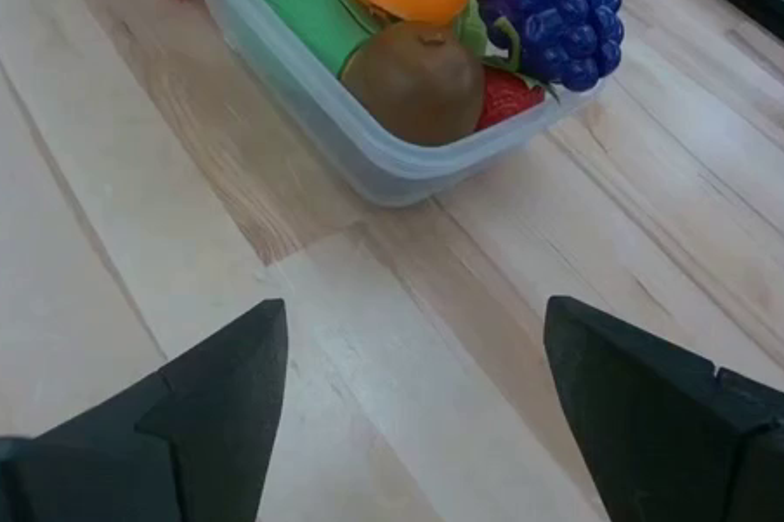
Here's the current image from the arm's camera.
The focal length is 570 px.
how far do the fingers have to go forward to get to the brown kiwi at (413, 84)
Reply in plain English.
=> Around 0.09 m forward.
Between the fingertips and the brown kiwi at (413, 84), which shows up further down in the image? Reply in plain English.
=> In the image, the fingertips appear further down.
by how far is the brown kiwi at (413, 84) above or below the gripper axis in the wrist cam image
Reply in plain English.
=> Moving 0.03 m up aligns it.
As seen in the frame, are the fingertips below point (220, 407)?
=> No.
